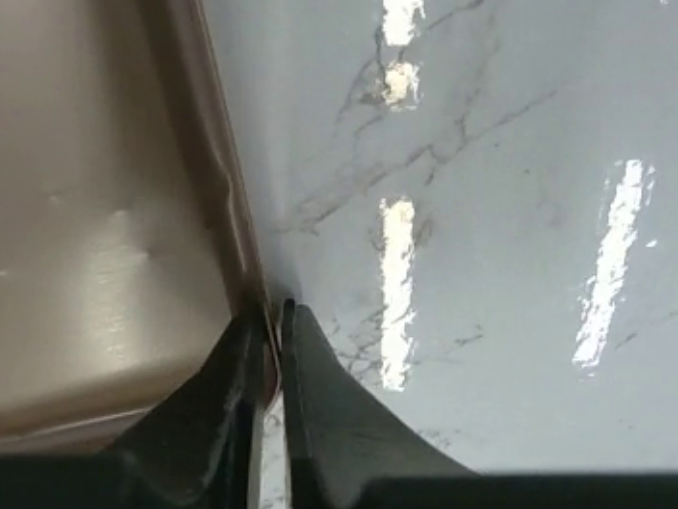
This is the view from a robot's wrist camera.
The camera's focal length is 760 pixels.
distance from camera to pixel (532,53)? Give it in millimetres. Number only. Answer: 121
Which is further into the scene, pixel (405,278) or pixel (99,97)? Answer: pixel (405,278)
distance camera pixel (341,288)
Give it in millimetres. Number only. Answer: 148
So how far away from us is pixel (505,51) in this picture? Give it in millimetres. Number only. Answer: 120
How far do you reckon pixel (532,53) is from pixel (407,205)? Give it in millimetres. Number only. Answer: 34
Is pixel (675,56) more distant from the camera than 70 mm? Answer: Yep.
